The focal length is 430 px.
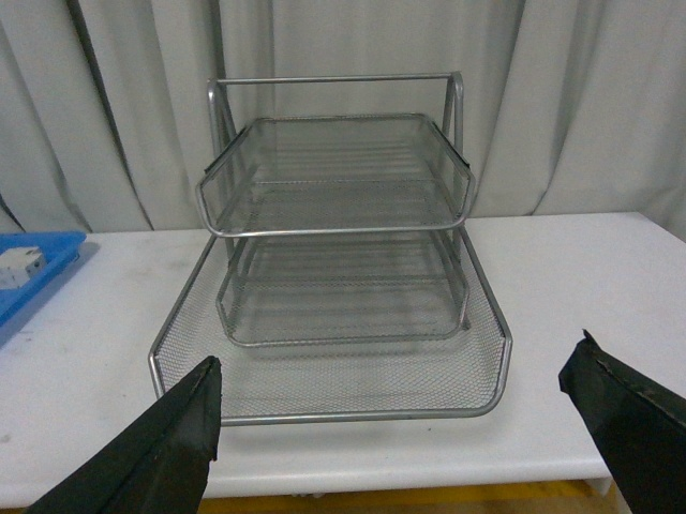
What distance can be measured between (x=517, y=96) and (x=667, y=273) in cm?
33.0

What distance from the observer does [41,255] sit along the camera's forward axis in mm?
628

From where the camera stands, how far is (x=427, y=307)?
549 millimetres

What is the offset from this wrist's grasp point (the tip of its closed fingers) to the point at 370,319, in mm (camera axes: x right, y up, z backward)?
(25, -49, -430)

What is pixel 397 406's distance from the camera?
0.294 m

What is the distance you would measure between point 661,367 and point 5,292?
2.709ft

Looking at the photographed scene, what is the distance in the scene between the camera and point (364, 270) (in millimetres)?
619

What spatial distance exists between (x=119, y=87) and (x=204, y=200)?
33.7 centimetres

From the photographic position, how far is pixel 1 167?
2.210 feet

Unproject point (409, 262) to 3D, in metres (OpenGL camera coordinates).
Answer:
(0.098, -0.001, -0.633)

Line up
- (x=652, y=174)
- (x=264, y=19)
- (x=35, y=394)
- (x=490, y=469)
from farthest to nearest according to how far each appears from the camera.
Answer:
(x=652, y=174) > (x=264, y=19) > (x=35, y=394) > (x=490, y=469)

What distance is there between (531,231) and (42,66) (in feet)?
2.538

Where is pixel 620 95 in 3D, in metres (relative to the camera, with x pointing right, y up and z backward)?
(0.405, 0.244, -0.618)

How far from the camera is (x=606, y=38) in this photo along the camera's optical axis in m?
0.572

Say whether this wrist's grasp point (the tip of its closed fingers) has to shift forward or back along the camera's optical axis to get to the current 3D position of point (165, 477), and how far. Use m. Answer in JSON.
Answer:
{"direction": "back", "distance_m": 0.027}

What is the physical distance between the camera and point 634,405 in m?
0.079

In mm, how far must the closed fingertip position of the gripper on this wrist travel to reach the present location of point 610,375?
48

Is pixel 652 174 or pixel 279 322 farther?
pixel 652 174

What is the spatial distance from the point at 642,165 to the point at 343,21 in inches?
20.72

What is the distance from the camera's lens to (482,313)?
34.4 cm

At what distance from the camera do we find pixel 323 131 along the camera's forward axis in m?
0.678

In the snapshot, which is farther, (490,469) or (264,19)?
(264,19)

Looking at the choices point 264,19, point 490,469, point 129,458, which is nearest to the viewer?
point 129,458

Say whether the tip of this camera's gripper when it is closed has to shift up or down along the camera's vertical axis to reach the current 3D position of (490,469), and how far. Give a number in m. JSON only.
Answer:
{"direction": "down", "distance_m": 0.152}

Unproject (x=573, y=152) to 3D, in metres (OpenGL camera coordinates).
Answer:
(0.364, 0.173, -0.669)

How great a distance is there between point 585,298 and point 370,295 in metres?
0.283

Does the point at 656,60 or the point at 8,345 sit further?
the point at 656,60
